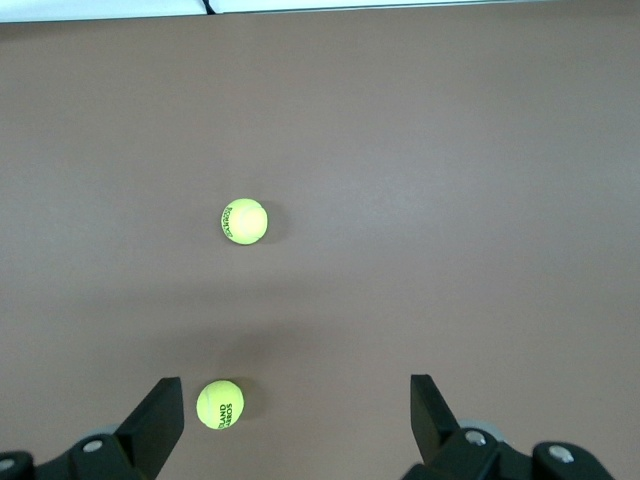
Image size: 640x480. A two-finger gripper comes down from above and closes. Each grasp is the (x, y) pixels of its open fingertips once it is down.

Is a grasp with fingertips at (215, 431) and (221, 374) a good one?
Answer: Yes

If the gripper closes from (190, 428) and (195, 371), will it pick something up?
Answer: No

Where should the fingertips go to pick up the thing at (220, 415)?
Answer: [[196, 388], [246, 417]]

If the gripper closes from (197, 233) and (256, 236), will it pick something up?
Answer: No

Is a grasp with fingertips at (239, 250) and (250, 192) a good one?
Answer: Yes

